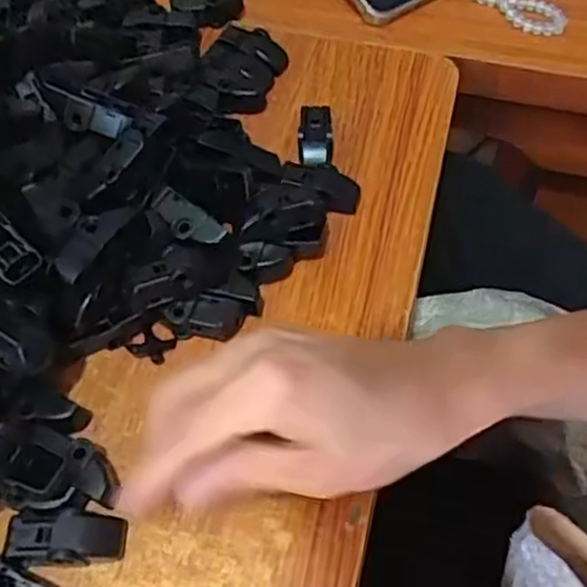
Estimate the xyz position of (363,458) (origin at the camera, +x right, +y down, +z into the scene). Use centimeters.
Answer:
(2.6, 5.9, 26.6)

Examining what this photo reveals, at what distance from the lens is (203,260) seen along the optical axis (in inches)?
13.72

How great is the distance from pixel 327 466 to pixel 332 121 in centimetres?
22.8

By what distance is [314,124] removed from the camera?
1.328 ft

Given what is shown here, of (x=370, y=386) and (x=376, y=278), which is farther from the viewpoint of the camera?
(x=376, y=278)

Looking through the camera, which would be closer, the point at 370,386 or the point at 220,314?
the point at 370,386

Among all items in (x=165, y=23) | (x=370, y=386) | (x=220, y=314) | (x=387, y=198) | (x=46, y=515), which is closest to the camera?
(x=370, y=386)

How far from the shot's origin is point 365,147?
16.35 inches

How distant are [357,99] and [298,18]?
0.087 meters

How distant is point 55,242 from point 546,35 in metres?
0.334

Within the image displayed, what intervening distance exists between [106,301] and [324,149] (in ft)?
0.482

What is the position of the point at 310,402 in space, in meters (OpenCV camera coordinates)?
(0.007, 0.038, 0.258)

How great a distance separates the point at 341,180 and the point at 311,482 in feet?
0.580

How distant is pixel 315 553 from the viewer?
1.016 feet

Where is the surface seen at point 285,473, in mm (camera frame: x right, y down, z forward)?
(-2, 65, 271)

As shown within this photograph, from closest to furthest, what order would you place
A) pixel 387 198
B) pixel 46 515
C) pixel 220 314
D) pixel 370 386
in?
pixel 370 386
pixel 46 515
pixel 220 314
pixel 387 198

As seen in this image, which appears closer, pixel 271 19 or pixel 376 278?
pixel 376 278

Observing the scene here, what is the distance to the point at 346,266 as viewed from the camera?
37.8cm

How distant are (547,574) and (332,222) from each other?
0.650ft

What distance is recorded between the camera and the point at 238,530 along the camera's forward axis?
31.6cm

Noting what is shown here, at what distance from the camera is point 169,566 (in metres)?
0.310

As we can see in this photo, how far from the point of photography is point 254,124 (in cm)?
42.6

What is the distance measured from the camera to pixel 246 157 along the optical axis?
0.378m
